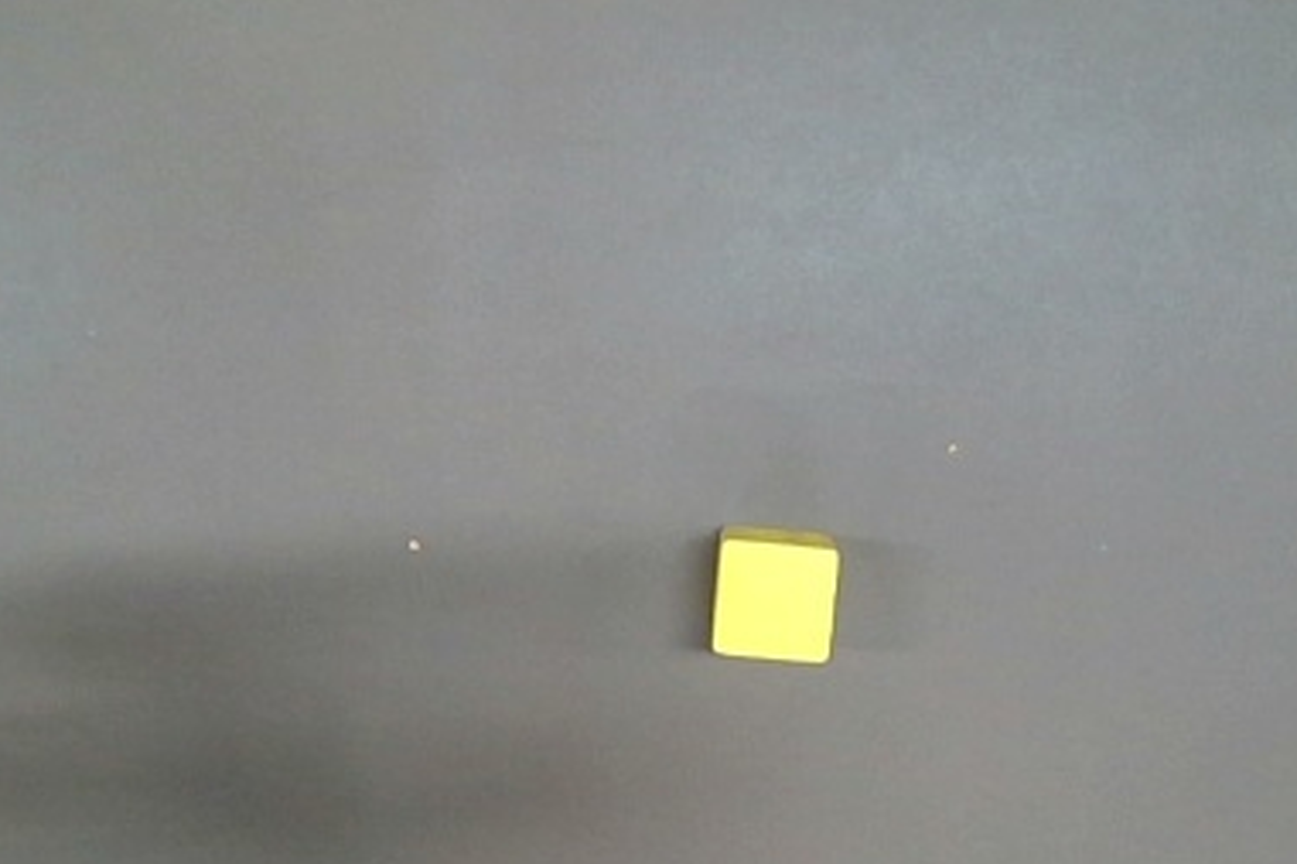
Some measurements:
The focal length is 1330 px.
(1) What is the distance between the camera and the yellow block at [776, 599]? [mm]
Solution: 561
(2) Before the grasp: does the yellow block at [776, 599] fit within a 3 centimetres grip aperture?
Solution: No.
